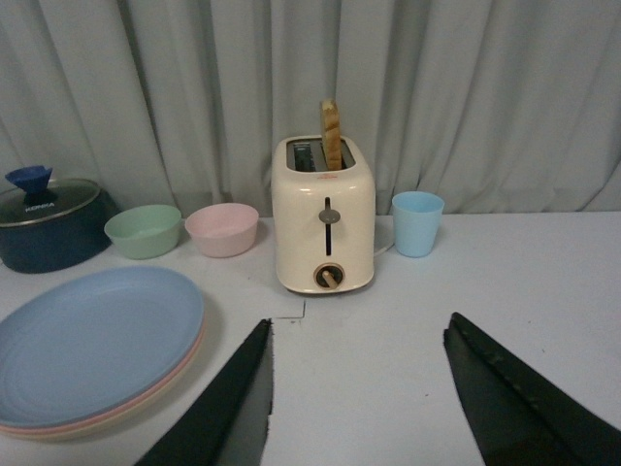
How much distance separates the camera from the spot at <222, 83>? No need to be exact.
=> The camera is 0.58 metres from the spot at <222, 83>.
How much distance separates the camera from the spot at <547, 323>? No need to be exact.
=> The camera is 0.47 metres from the spot at <547, 323>.
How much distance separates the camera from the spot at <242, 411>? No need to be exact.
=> The camera is 0.08 metres from the spot at <242, 411>.
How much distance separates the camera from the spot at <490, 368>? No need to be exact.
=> The camera is 0.07 metres from the spot at <490, 368>.
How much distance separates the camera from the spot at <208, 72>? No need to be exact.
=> The camera is 0.59 metres from the spot at <208, 72>.
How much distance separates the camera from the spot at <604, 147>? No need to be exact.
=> The camera is 0.65 metres from the spot at <604, 147>.
